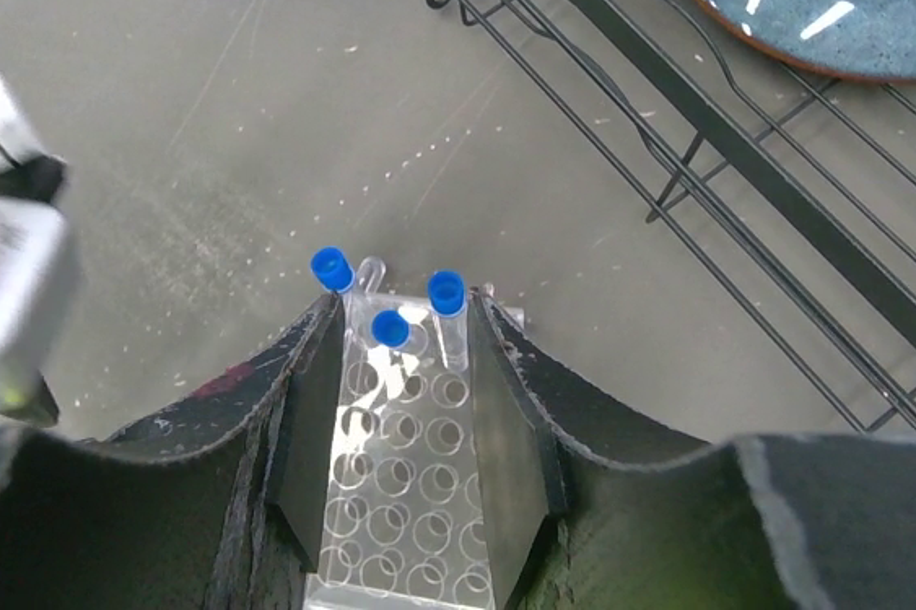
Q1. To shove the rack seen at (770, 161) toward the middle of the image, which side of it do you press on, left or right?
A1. right

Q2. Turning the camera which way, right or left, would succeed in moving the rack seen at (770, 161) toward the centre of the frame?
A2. right

